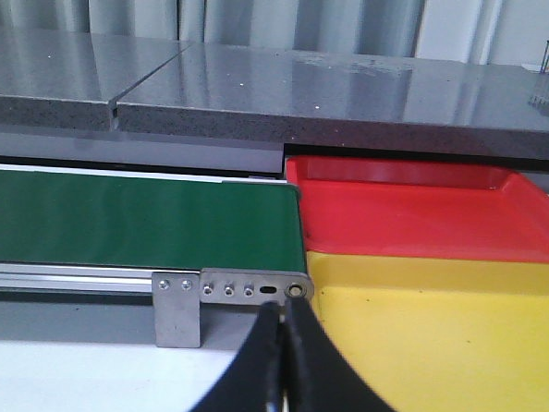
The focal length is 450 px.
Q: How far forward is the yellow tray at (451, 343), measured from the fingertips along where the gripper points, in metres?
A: approximately 0.21 m
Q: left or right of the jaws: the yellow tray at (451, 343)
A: right
